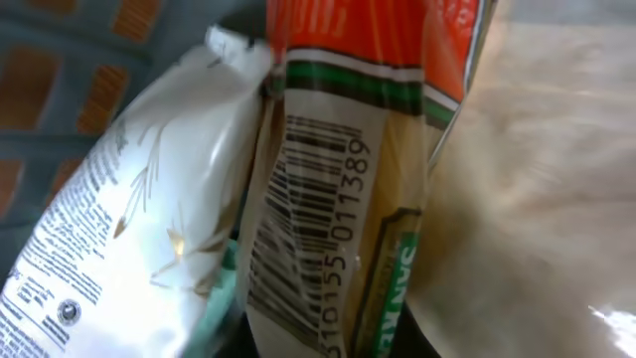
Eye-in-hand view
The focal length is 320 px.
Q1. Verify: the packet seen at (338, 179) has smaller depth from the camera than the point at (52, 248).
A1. Yep

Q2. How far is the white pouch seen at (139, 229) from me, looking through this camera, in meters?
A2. 0.088 meters

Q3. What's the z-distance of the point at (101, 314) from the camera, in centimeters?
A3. 9.5 centimeters

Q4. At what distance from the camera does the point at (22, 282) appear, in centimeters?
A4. 10.2 centimeters

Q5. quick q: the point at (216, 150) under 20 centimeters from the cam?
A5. Yep

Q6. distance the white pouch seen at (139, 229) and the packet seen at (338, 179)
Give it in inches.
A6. 2.3 inches

